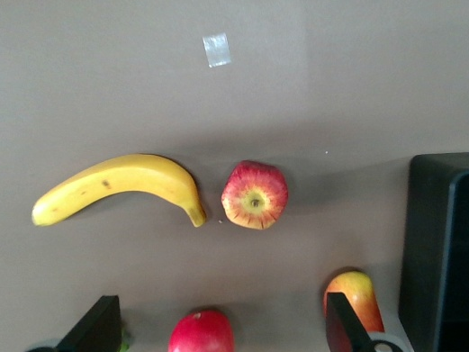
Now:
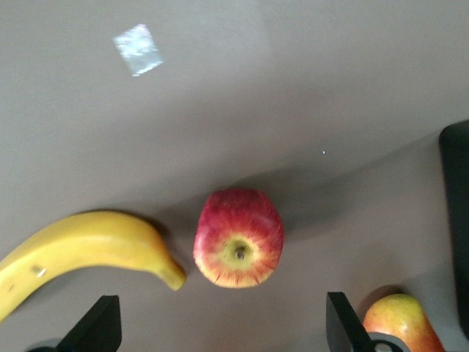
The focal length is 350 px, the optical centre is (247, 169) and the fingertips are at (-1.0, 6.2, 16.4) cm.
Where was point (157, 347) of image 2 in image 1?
[166, 273]
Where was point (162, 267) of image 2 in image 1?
[192, 206]
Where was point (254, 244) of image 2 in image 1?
[267, 198]
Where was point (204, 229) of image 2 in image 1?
[236, 179]
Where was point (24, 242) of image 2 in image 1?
[101, 163]
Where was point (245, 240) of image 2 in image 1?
[262, 194]
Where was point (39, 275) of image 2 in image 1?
[106, 188]
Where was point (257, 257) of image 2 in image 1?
[266, 207]
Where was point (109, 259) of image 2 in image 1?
[157, 190]
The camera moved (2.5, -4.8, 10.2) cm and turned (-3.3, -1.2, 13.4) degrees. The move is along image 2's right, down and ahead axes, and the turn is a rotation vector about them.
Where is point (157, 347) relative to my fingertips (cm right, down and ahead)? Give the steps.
In image 1: (166, 273)
Lens distortion: small
With the camera's turn undone = (166, 273) rotated by (3.3, 1.2, -13.4) degrees = (198, 266)
Disparity in y = 266 - 347 = -81 px
Pixels from centre = 266 - 169 = 97 px
Depth = (focal length × move down - pixels from centre × move ahead) / disparity = (350 × (-4.8) - 97 × 10.2) / (-81) = (-1680 - 989.4) / (-81) = -2669.4 / (-81) = 33.0 cm
Right of the camera ≈ -8.6 cm
Down from the camera ≈ 16.9 cm
From the fingertips = (right, down, depth) - fingertips = (-8.6, 16.9, 33.0) - (-1.0, 6.2, 16.4) = (-7.6, 10.7, 16.6) cm
Between the fingers? no
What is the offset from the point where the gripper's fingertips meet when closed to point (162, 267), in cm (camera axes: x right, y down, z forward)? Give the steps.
In image 1: (192, 206)
Lens distortion: small
With the camera's turn undone = (192, 206) rotated by (3.3, 1.2, -13.4) degrees = (207, 197)
Disparity in y = 197 - 267 = -70 px
Pixels from centre = 197 - 169 = 28 px
Depth = (focal length × move down - pixels from centre × move ahead) / disparity = (350 × (-4.8) - 28 × 10.2) / (-70) = (-1680 - 285.6) / (-70) = -1965.6 / (-70) = 28.1 cm
Right of the camera = (x - centre x) × depth / focal length = (162 - 247) × 28.1 / 350 = -6.8 cm
Down from the camera = (y - centre y) × depth / focal length = (267 - 169) × 28.1 / 350 = 7.9 cm
From the fingertips = (right, down, depth) - fingertips = (-6.8, 7.9, 28.1) - (-1.0, 6.2, 16.4) = (-5.8, 1.7, 11.7) cm
Between the fingers? no
